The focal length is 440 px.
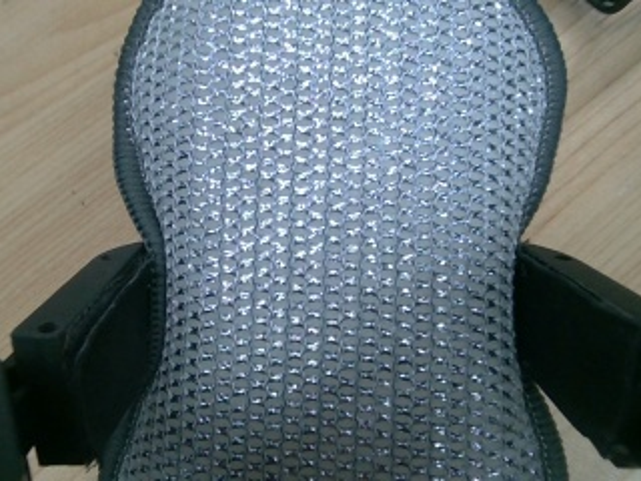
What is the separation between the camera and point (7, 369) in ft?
0.19

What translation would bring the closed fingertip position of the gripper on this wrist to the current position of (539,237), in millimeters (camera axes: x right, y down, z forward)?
(72, -9, 34)

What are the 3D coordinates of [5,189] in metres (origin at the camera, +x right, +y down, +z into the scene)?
(-0.122, -0.020, 0.156)

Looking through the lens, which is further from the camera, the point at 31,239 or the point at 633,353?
the point at 31,239

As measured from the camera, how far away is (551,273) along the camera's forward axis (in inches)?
3.16

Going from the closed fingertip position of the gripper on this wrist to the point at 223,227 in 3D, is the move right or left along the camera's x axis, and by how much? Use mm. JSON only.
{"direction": "left", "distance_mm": 17}

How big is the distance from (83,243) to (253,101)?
0.10 metres

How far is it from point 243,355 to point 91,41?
6.11 inches

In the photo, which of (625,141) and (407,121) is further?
(625,141)

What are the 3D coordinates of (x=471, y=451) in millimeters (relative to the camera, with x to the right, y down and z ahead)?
(27, 39, 82)

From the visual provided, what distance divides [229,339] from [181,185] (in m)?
0.03

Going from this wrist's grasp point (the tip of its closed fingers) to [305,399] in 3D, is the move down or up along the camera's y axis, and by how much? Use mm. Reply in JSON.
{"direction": "down", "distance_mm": 22}

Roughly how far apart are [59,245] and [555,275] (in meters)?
0.15

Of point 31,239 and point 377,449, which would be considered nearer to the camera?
point 377,449

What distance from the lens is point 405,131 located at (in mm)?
84

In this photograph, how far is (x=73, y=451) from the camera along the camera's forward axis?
6.1 centimetres

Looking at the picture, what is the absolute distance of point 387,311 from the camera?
83 millimetres

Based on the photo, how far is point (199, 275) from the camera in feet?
0.27

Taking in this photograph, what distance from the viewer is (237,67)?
0.270 feet

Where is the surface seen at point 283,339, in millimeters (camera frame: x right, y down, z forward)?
(-7, 18, 80)

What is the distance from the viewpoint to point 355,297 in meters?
0.08

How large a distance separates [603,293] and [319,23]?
0.07m

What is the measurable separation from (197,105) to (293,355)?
2.00 inches

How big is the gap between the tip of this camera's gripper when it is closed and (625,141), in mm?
116

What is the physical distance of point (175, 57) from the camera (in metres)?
0.08
